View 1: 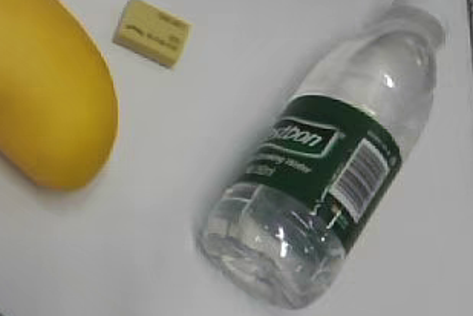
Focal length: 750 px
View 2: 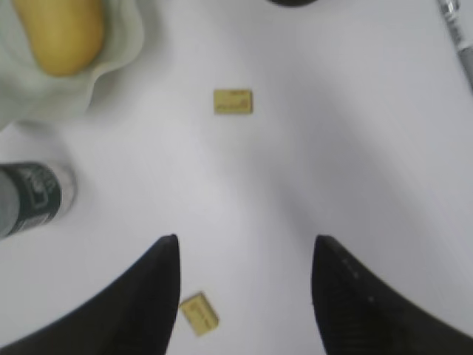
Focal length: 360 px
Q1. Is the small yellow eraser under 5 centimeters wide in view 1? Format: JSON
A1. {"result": true}

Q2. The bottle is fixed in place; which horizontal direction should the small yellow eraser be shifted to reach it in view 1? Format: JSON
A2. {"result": "right"}

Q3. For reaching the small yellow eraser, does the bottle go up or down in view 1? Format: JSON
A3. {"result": "up"}

